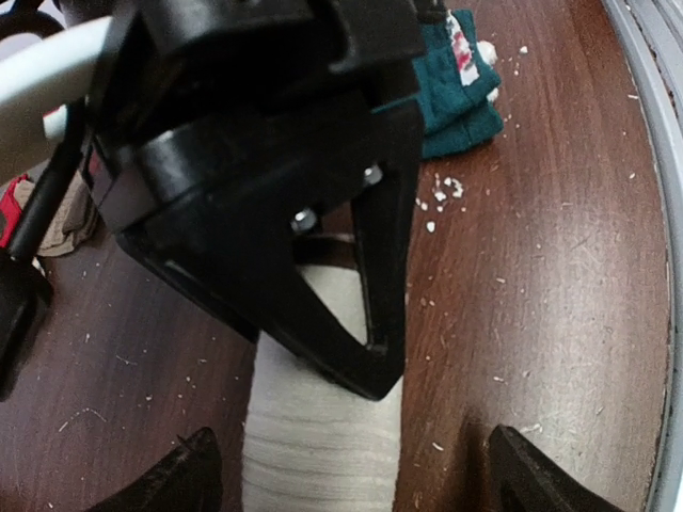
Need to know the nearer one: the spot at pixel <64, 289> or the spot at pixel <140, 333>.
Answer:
the spot at pixel <140, 333>
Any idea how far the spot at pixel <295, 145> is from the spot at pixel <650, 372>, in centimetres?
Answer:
13.8cm
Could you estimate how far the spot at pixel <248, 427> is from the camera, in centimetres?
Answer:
8.9cm
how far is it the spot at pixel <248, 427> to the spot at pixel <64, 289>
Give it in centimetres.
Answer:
20.7cm
